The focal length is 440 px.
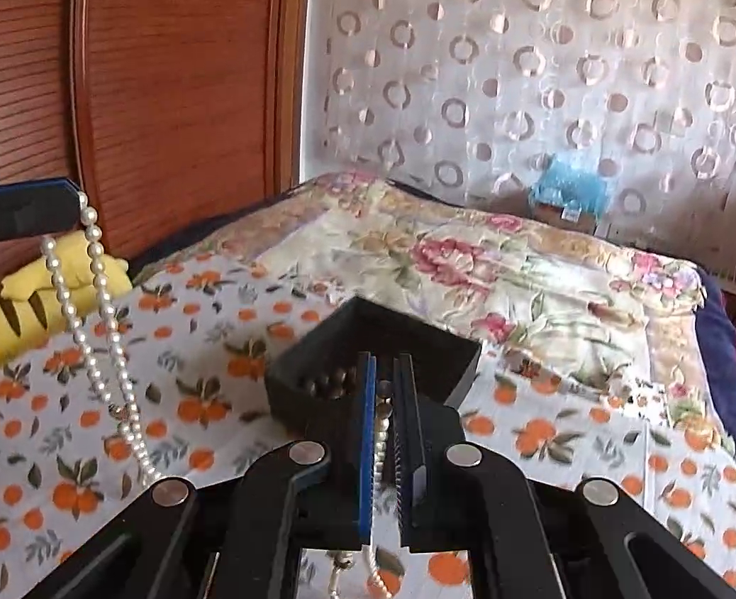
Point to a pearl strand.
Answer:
(381,449)

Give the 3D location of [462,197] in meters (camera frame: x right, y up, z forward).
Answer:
(0.486, 0.519, 2.166)

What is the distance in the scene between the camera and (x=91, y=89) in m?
0.736

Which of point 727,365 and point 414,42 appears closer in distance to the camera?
point 727,365

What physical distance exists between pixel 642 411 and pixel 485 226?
2.745 ft

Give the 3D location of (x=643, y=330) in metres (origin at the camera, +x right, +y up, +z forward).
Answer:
(0.692, -0.092, 0.945)

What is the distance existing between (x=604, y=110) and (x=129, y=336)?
203.3 centimetres

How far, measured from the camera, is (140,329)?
0.429 metres

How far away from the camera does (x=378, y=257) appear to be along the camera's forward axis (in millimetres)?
1189

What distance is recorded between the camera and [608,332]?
36.64 inches

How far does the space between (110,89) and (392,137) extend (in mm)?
1614

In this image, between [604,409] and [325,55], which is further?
[325,55]

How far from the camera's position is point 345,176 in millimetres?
1553

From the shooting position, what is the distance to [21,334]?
0.543 m

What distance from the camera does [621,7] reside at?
53.56 inches

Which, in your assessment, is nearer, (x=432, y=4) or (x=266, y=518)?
(x=266, y=518)

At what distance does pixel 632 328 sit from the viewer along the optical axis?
0.952 metres

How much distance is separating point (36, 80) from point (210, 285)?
0.670 m

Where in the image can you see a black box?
(380, 350)
